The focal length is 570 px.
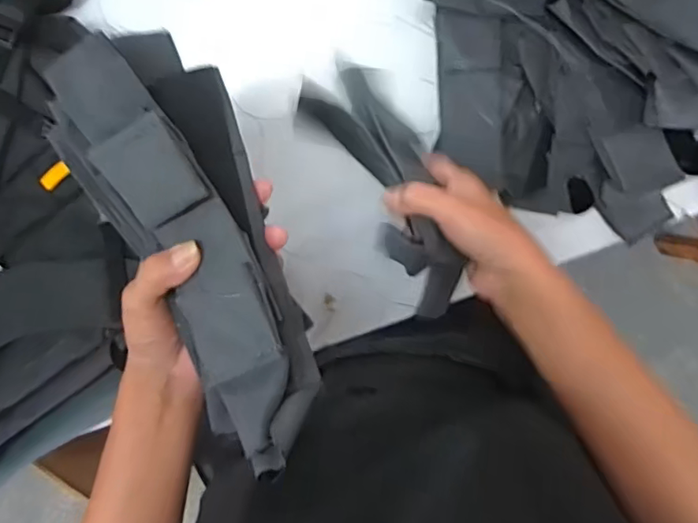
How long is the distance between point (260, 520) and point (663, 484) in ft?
0.718

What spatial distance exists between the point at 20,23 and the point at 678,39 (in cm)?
47.9

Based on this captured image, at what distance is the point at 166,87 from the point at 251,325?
136mm

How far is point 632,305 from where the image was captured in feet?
4.813

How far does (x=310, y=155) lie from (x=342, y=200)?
5.2cm

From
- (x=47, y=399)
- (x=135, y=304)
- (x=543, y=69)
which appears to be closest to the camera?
(x=135, y=304)

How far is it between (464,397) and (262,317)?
15.2 cm

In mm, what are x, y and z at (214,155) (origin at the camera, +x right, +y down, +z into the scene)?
(-77, -62, 312)

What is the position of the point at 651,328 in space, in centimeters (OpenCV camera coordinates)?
(68.0, 13.9, 143.8)

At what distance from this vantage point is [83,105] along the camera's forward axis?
28.2 cm

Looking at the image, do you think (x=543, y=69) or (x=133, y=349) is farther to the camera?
(x=543, y=69)

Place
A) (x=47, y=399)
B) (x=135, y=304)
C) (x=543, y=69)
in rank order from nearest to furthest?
(x=135, y=304)
(x=543, y=69)
(x=47, y=399)

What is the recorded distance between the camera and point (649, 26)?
15.54 inches

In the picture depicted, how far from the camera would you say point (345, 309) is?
1.780 feet

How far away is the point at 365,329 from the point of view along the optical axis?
0.545m

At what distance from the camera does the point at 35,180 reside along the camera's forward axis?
0.447 metres

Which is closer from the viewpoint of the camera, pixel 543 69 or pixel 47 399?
pixel 543 69

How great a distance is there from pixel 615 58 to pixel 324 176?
0.249 meters

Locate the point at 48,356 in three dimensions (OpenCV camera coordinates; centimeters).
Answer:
(-27.3, 8.4, 49.7)

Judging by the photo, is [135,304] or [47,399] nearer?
[135,304]

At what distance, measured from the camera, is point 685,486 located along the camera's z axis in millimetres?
340

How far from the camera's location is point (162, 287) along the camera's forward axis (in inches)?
12.12

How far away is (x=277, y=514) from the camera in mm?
281
